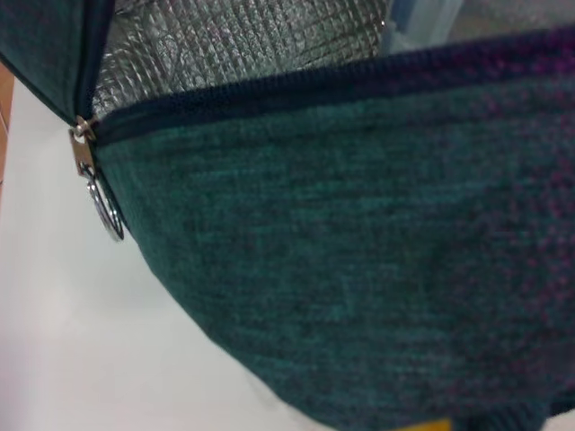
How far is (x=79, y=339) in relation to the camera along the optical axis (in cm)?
27.0

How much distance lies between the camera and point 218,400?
0.259 metres

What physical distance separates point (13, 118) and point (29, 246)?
2.85 inches

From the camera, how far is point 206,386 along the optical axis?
0.261m

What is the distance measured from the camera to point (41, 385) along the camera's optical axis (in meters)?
0.266

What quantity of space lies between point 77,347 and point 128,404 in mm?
38

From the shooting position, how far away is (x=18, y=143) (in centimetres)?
29.5

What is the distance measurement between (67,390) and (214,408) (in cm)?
7.2

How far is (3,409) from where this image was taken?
0.860ft

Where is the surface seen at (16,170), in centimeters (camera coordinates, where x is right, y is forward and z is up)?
(-14.7, 29.2, 2.5)

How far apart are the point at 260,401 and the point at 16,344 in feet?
0.406

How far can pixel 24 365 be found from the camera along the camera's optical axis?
0.268 meters

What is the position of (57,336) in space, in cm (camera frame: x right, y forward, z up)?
(-11.7, 27.2, -5.9)

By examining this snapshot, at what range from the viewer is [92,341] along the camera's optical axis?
0.885ft

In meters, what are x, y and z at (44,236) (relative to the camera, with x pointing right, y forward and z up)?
(-0.129, 0.284, -0.010)

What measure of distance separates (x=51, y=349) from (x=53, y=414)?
0.100ft

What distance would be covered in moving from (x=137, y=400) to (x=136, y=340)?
0.028 m

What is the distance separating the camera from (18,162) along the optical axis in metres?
0.293
